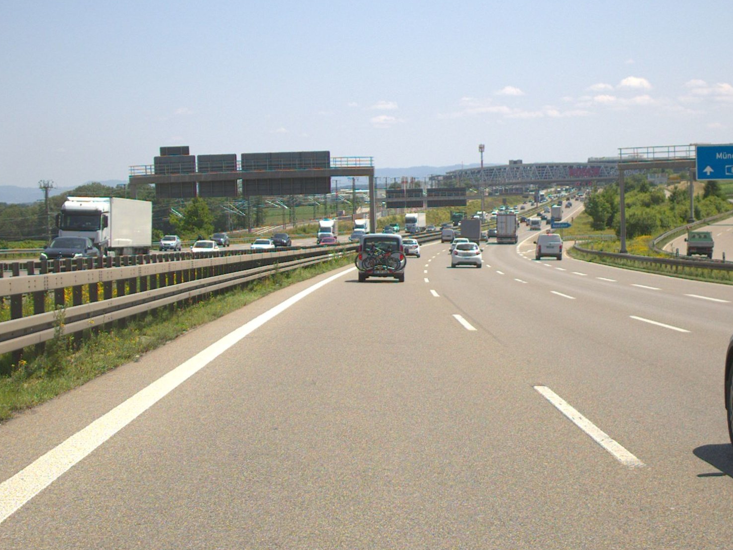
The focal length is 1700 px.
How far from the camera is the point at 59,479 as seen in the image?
10.9 metres

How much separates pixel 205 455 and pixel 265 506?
242 centimetres

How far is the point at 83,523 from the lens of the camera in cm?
922

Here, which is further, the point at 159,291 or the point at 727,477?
the point at 159,291

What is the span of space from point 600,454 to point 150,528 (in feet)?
14.7

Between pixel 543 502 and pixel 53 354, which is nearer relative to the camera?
pixel 543 502

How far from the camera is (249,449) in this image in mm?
12574

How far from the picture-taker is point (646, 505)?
10.0m

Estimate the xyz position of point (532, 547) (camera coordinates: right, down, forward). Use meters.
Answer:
(0.85, 1.37, 8.64)

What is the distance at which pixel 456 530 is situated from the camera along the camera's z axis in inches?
359

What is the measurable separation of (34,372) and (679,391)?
7.00 m

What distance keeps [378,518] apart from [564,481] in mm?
2024

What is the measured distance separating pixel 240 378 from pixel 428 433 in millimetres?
5664

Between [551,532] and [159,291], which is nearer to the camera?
[551,532]

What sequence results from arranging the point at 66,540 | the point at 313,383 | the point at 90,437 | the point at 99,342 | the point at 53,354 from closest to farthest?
1. the point at 66,540
2. the point at 90,437
3. the point at 313,383
4. the point at 53,354
5. the point at 99,342

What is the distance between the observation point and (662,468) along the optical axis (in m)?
11.7

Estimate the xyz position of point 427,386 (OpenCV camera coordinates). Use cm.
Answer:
(67, 120, 1839)

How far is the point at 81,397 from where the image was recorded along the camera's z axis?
16.6m

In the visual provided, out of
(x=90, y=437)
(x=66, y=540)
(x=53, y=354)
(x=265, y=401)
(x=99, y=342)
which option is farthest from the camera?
(x=99, y=342)

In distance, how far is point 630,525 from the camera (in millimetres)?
9344

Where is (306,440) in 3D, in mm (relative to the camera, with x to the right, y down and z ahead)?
(-469, 1279, 13224)

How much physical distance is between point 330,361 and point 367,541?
43.7 feet

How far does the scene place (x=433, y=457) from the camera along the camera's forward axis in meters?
12.4
